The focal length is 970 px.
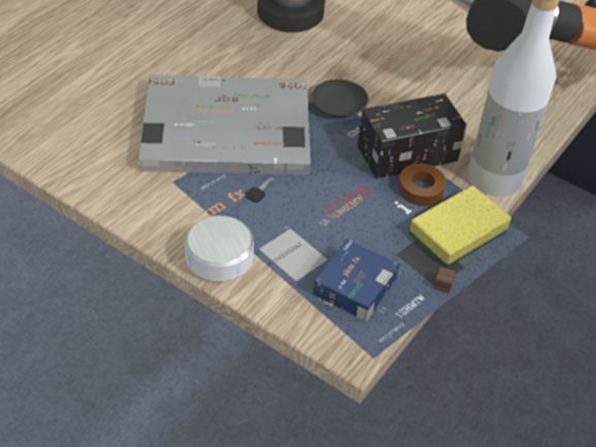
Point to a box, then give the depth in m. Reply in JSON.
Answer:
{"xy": [410, 134], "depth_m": 1.292}

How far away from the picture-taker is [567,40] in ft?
4.50

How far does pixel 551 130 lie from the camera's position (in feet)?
4.67

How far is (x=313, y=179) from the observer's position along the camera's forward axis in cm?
132.3

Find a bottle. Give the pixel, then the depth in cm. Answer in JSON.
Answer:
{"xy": [516, 103], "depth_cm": 120.4}

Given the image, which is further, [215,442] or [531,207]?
[531,207]

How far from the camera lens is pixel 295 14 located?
1.52 metres

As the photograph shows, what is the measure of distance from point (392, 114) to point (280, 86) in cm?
19.2

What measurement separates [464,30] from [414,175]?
0.38 metres

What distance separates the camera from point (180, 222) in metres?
1.26

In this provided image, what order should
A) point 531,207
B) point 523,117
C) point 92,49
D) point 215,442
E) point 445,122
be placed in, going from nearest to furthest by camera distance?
1. point 523,117
2. point 445,122
3. point 92,49
4. point 215,442
5. point 531,207

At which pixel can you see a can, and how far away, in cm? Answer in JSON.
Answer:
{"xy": [219, 248], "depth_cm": 118.3}

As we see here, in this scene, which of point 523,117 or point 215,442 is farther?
point 215,442

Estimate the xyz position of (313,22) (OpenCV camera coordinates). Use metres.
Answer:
(0.025, -0.320, 1.545)

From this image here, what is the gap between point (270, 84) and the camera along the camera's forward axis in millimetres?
1421

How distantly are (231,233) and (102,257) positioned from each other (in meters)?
1.12

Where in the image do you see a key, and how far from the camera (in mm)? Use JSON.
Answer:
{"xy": [258, 192], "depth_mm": 1297}

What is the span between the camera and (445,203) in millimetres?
1268

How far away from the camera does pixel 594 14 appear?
1384mm

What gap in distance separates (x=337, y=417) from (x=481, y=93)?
2.703ft

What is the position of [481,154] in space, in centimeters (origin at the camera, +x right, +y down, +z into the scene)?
(24.2, -9.2, 129.0)
